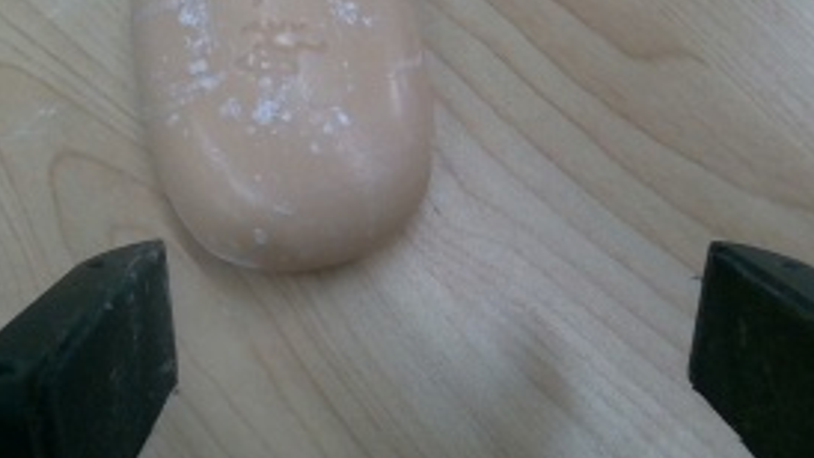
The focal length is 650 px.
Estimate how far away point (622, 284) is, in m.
0.139
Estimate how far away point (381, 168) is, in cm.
12.0
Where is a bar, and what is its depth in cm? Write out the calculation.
Pixel: (280, 69)
Edge pixels: (139, 93), (419, 53)
Size in the image = √((419 − 139)² + (93 − 53)²) = 283 px
Real size ≈ 5.5 cm
Depth = focal length × real size ÷ size in the image = 650 × 5.5 ÷ 283 = 12.6 cm
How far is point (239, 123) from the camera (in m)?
0.117
